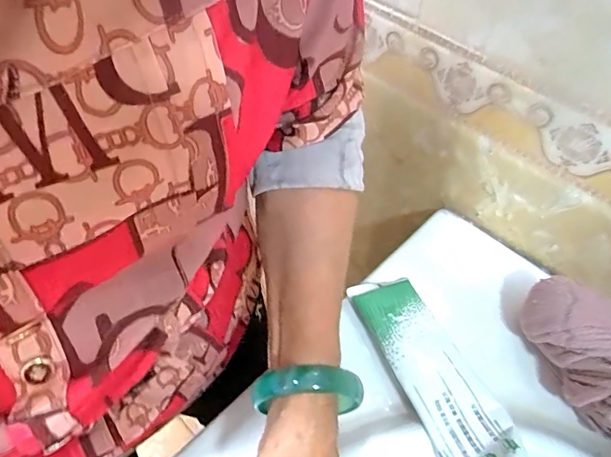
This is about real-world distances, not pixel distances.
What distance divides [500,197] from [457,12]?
157 mm

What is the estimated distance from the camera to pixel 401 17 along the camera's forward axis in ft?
1.155

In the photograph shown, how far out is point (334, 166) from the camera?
276 millimetres

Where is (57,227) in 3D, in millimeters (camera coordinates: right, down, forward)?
(-77, 0, 140)

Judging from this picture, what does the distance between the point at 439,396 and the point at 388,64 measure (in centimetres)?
28.1

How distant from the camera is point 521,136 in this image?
0.329 m

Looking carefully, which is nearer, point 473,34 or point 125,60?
point 125,60

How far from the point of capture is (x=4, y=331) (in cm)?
14.7

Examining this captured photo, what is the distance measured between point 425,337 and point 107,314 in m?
0.221

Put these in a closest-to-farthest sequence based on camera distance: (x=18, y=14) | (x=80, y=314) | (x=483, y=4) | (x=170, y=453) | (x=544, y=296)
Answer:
(x=18, y=14) → (x=80, y=314) → (x=483, y=4) → (x=544, y=296) → (x=170, y=453)

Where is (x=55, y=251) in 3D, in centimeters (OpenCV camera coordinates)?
(-7.9, 0.7, 14.2)

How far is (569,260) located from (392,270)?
0.193 metres

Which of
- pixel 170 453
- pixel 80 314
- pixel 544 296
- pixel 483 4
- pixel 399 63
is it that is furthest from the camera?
pixel 170 453

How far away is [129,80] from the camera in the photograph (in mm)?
135

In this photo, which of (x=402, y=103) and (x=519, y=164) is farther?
(x=402, y=103)

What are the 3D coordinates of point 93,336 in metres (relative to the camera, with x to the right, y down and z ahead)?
(-0.092, 0.047, 0.196)

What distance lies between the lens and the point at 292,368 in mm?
241

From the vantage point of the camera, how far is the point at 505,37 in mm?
297

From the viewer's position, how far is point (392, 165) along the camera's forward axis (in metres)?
0.459

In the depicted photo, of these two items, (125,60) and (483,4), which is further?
(483,4)

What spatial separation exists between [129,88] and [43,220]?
0.048m

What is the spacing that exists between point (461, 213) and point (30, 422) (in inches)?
14.52

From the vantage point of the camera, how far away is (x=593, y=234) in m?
0.332
